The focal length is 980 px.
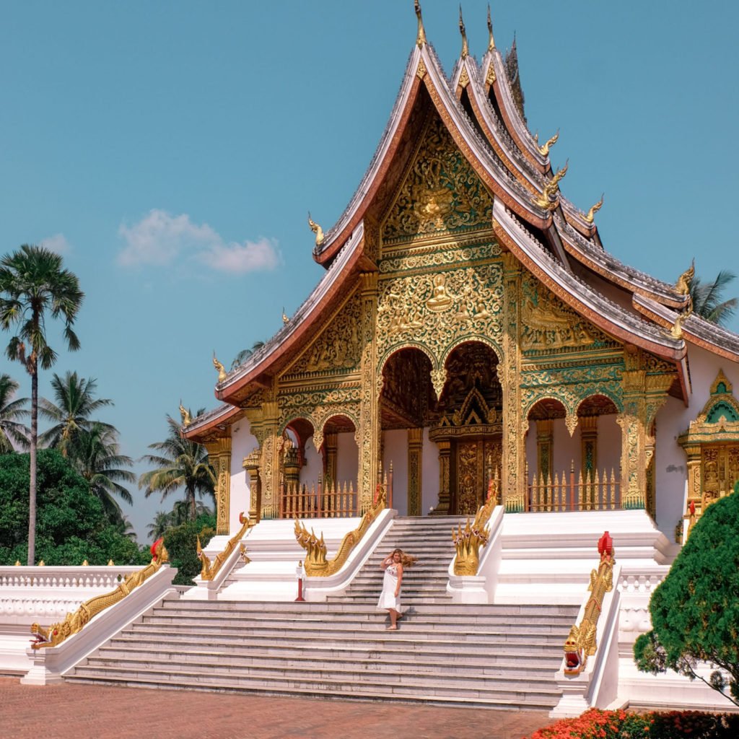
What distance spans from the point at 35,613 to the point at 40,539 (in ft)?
46.7

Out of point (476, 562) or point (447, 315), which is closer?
point (476, 562)

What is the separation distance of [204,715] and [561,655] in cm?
377

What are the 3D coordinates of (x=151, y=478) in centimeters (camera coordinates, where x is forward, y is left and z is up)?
(4188, 930, -466)

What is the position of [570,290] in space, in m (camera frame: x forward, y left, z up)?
(14.43, -2.95, 1.16)

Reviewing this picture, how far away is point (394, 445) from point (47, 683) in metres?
8.25

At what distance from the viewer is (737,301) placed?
103 ft

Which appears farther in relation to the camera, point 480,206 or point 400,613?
point 480,206

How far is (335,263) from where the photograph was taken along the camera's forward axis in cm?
1605

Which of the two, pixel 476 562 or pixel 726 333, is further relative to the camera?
pixel 726 333

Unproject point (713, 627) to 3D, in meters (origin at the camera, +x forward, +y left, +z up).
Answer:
(6.73, -2.35, -1.76)

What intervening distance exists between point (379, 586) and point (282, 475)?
381cm

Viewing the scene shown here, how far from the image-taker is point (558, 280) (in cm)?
1452

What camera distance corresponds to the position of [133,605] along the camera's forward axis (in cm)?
1357

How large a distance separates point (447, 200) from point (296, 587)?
671 cm

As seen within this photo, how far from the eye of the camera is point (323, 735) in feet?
27.7

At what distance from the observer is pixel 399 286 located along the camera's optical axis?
1634 cm

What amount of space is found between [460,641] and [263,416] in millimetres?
6805

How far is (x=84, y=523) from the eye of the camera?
96.8ft

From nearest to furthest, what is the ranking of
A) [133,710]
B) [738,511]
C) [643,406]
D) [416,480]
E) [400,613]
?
[738,511], [133,710], [400,613], [643,406], [416,480]

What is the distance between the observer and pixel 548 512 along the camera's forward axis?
14820 millimetres

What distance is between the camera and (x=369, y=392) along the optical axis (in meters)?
16.1

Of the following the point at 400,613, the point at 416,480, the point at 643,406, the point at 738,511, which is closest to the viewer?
the point at 738,511
